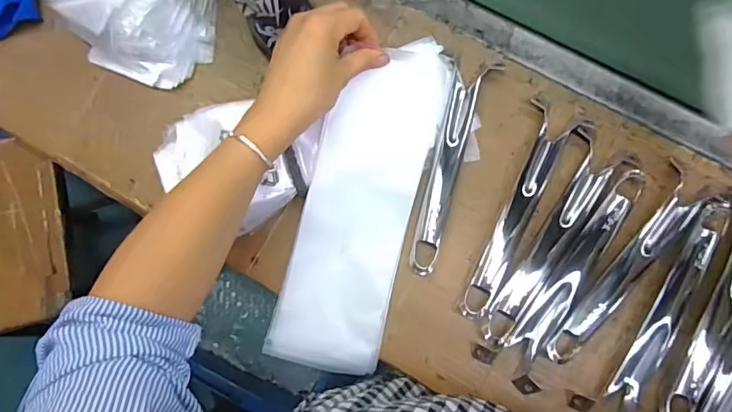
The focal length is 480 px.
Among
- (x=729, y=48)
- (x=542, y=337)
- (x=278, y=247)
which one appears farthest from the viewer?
(x=278, y=247)

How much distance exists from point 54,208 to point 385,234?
52.2cm

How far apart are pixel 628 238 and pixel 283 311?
324mm

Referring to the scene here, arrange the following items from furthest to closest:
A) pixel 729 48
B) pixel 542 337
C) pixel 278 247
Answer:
pixel 278 247 → pixel 542 337 → pixel 729 48

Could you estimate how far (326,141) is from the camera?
1.459ft

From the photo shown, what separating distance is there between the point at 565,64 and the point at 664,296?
0.773 feet

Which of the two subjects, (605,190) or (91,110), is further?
(91,110)

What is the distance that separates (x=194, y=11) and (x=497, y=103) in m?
0.317

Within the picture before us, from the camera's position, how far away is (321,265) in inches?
18.07

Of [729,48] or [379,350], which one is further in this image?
[379,350]

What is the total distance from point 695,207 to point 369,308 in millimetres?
312

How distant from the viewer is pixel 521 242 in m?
0.443

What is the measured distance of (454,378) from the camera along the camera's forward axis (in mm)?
440

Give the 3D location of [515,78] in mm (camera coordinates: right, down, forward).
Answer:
(149, -127, 478)

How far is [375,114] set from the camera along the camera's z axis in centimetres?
44.0

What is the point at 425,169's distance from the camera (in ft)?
1.481

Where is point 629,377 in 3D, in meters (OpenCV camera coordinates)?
(0.227, 0.148, 0.413)

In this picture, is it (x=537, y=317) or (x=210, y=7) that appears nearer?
(x=537, y=317)

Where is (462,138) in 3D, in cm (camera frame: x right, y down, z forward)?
(9.1, -6.4, 45.4)

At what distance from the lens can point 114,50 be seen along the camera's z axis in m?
0.463

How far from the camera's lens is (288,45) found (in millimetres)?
375

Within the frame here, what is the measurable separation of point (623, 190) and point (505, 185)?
106mm

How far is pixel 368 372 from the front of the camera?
1.485 ft
